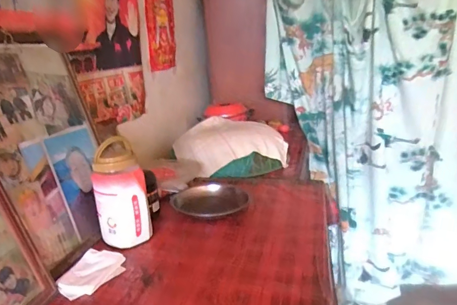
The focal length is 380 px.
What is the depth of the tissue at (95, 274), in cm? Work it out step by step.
Edge pixels: (61, 294), (119, 253)
Actual size ≈ 15.9 cm
Size in the image = √((119 − 61)² + (294 − 253)²) = 71 px
Depth = focal length × actual size ÷ size in the image = 380 × 15.9 ÷ 71 = 85.1 cm
